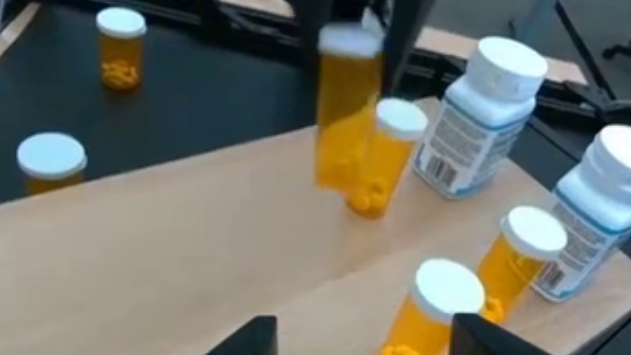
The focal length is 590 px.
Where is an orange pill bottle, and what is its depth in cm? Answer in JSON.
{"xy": [446, 294], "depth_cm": 20.9}
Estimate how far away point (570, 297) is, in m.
0.308
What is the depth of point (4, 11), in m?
0.640
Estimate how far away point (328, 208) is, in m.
0.319
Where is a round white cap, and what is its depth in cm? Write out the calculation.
Position in the image: (51, 153)
Opposite edges: (17, 156), (84, 156)
Apparent span = 84 − 17 = 67 px
Real span ≈ 4.5 cm
Depth = focal length × real span ÷ apparent span = 590 × 4.5 ÷ 67 = 39.6 cm
